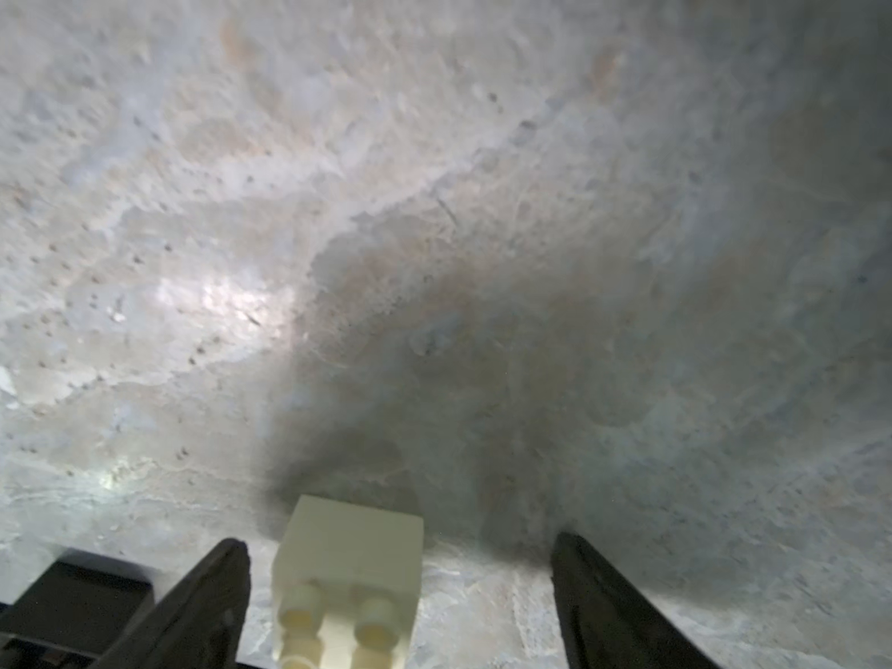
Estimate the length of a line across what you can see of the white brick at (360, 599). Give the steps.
True size ≈ 3.1 cm
Edges: (272, 583), (416, 609)
Size in pixels = √((416 - 272)² + (609 - 583)²) = 146 px
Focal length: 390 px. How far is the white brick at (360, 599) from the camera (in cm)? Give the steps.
Depth = focal length × true size / size in pixels = 390 × 3.1 / 146 = 8.3 cm
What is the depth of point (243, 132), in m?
0.071
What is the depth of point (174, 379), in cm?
9.2
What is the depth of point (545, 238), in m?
0.074
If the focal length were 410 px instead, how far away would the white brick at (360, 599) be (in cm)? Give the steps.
Depth = focal length × true size / size in pixels = 410 × 3.1 / 146 = 8.7 cm
